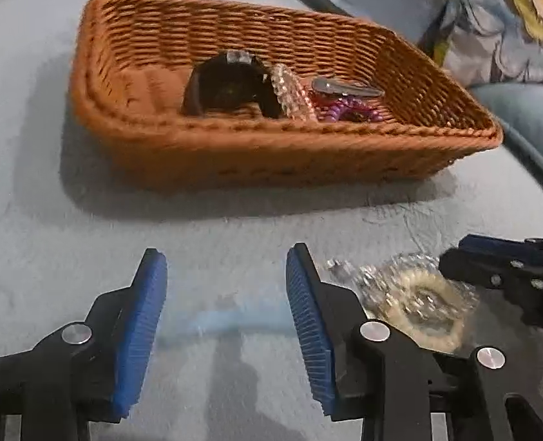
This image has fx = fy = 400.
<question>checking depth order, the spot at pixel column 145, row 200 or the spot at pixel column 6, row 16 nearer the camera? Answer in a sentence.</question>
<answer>The spot at pixel column 145, row 200 is nearer.</answer>
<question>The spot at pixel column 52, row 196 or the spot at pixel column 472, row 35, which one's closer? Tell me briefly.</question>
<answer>Going with the spot at pixel column 52, row 196.</answer>
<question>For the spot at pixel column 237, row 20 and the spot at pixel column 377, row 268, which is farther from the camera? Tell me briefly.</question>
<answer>The spot at pixel column 237, row 20.</answer>
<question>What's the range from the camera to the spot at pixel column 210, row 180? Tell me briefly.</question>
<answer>About 21.7 cm from the camera.</answer>
